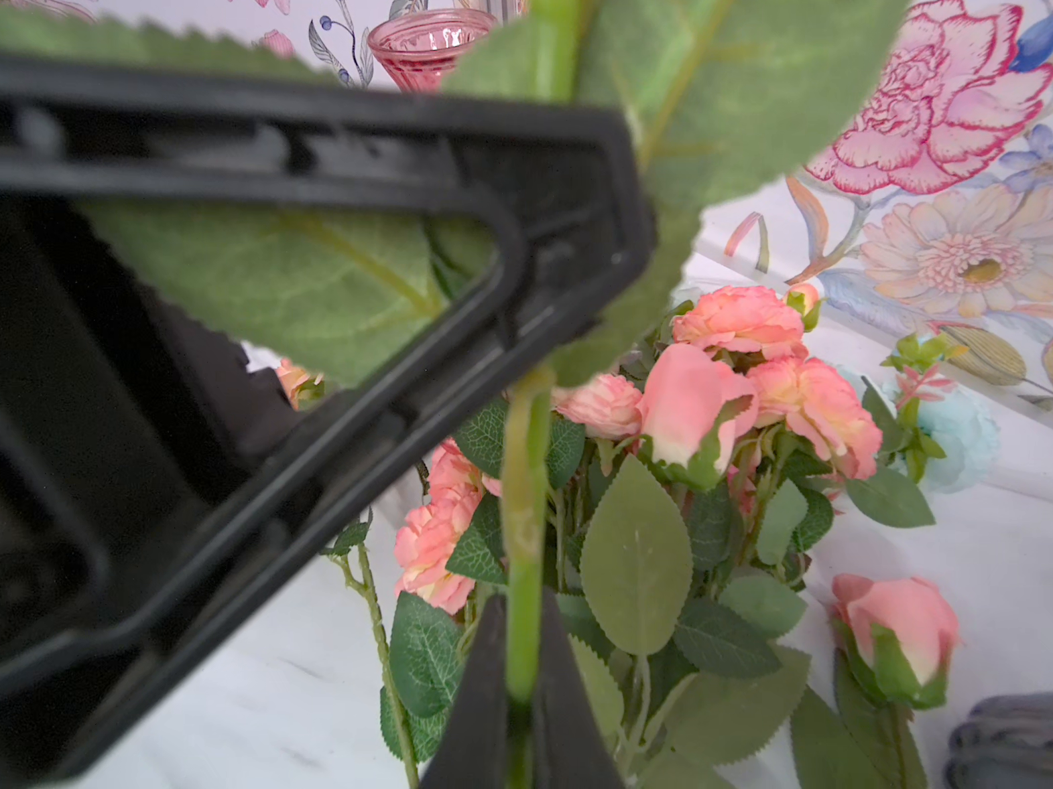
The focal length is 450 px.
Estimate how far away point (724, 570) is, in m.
0.22
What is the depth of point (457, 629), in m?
0.21
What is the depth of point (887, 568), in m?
0.28
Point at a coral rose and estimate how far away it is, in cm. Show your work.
Location: (805, 394)
Opposite edges: (803, 436), (839, 373)
Span in pixels = sqrt((839 - 803)^2 + (436 - 373)^2) = 73 px
Actual span ≈ 3.6 cm
Distance = focal length * actual span / span in pixels = 450 * 3.6 / 73 = 22.2 cm
